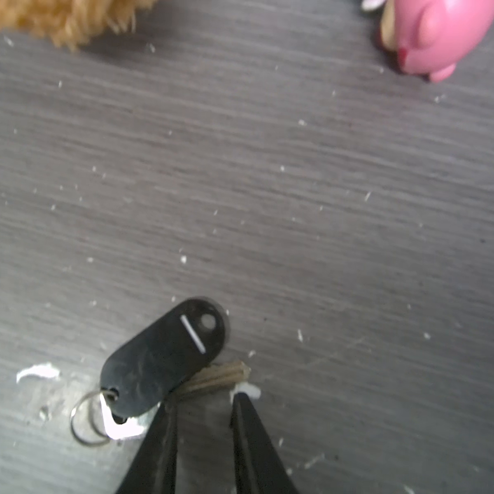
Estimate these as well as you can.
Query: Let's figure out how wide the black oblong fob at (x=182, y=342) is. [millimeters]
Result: 21 millimeters
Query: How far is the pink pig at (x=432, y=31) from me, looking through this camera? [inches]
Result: 3.4 inches
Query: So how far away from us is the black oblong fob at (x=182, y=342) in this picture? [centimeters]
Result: 9.6 centimeters
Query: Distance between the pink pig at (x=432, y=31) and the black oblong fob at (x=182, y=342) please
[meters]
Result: 0.124 meters
